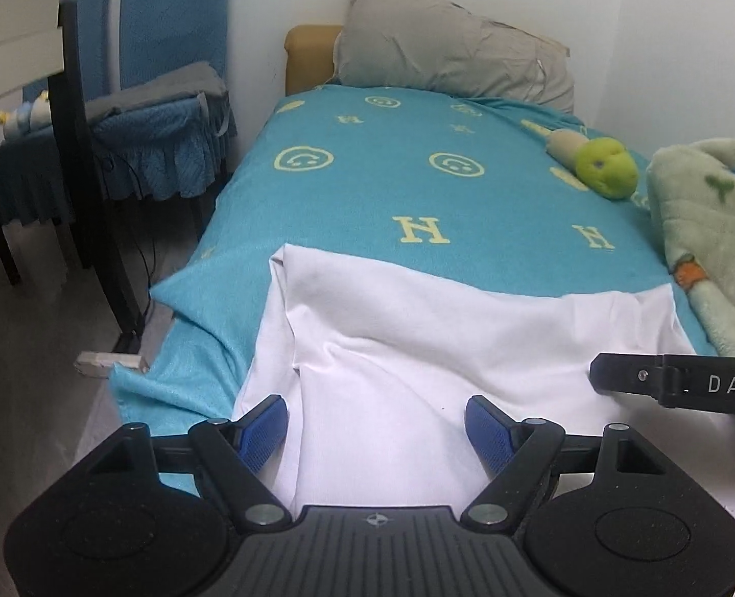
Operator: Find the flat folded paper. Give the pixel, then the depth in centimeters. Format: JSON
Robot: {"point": null, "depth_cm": null}
Operator: I'm wondering how far the spot at (x=52, y=252) is from the green plush at pixel (x=607, y=166). (in centimeters) Format: JSON
Robot: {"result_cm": 148.3}
Operator: Give me the range from the camera to the spot at (x=288, y=596). (in centimeters) Format: JSON
Robot: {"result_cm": 4.0}
Operator: distance camera the spot at (x=634, y=463)
(in centimeters) Format: JSON
Robot: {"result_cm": 7.2}
